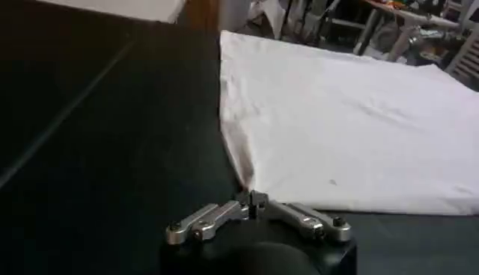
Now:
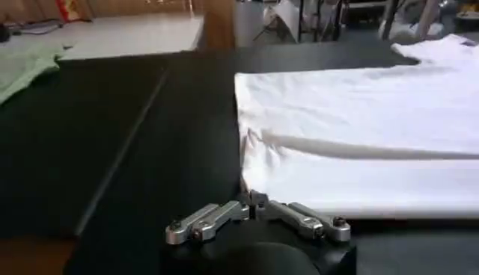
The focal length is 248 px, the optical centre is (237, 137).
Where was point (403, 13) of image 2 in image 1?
[376, 40]
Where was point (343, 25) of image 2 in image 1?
[323, 38]
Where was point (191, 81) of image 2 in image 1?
[161, 55]
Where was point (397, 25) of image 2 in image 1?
[371, 49]
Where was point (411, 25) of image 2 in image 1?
[381, 53]
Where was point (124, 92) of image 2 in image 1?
[77, 50]
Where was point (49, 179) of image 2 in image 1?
out of view
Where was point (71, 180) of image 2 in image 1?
out of view
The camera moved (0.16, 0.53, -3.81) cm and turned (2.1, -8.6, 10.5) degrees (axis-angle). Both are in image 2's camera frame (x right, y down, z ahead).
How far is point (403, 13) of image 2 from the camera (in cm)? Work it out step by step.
Same point in image 1: (376, 40)
Lens distortion: small
With the camera's turn undone = (376, 40) rotated by (-2.1, 8.6, -10.5) degrees = (405, 12)
Parallax in x = 405 − 403 = 2 px, too small to triangulate
Depth by eye ≈ 292.4 cm
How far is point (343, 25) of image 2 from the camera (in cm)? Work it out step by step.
Same point in image 1: (323, 38)
Lens distortion: small
With the camera's turn undone = (323, 38) rotated by (-2.1, 8.6, -10.5) degrees = (345, 25)
Parallax in x = 345 − 343 = 2 px, too small to triangulate
Depth by eye ≈ 376.1 cm
